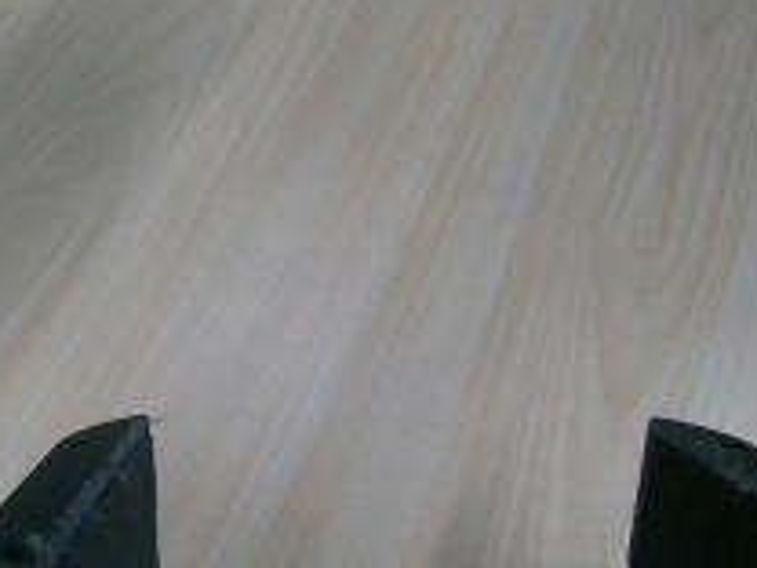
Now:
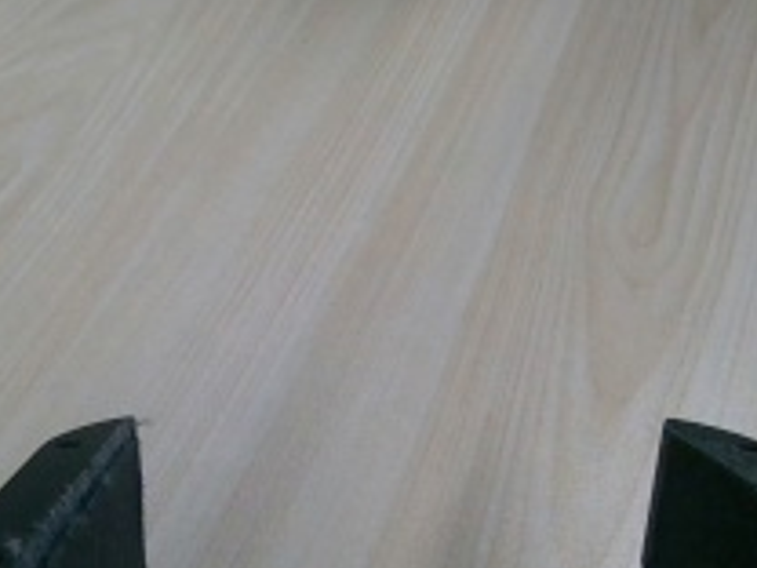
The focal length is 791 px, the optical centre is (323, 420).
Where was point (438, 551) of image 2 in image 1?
[465, 550]
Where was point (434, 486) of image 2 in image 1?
[460, 491]
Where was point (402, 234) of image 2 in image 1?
[423, 260]
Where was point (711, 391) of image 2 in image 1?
[715, 390]
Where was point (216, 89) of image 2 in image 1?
[248, 135]
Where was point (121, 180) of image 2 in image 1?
[168, 227]
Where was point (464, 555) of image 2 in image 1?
[488, 552]
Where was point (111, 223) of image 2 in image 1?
[161, 269]
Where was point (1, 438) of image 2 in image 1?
hidden
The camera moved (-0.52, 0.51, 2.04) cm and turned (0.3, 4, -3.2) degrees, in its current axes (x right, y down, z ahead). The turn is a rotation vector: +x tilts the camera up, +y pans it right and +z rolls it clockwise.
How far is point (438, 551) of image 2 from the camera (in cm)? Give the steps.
Same point in image 1: (465, 550)
Lens distortion: small
With the camera's turn undone = (465, 550) rotated by (-0.3, -4, 3.2) degrees = (401, 559)
Disparity in x = 401 - 438 = -37 px
Pixels from centre = 401 - 323 = 78 px
Depth = (focal length · move right - pixels from centre · move ahead) / disparity = (791 · (-0.52) - 78 · 2.04) / (-37) = (-411.32 - 159.12) / (-37) = -570.44 / (-37) = 15.4 cm
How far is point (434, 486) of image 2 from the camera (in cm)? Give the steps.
Same point in image 1: (460, 491)
Lens distortion: small
With the camera's turn undone = (460, 491) rotated by (-0.3, -4, 3.2) degrees = (400, 500)
Disparity in x = 400 - 434 = -34 px
Pixels from centre = 400 - 323 = 77 px
Depth = (focal length · move right - pixels from centre · move ahead) / disparity = (791 · (-0.52) - 77 · 2.04) / (-34) = (-411.32 - 157.08) / (-34) = -568.4 / (-34) = 16.7 cm
